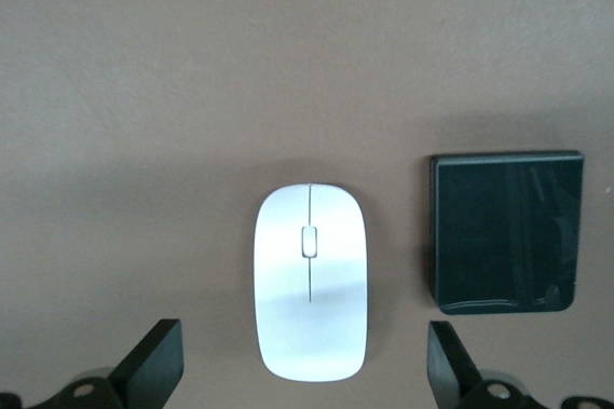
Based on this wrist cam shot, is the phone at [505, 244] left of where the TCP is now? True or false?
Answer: false
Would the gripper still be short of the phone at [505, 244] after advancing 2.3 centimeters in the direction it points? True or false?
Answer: true
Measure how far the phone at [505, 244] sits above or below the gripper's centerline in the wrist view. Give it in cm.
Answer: The phone at [505, 244] is 3 centimeters up.
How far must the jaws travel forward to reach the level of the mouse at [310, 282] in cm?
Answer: Approx. 4 centimeters.
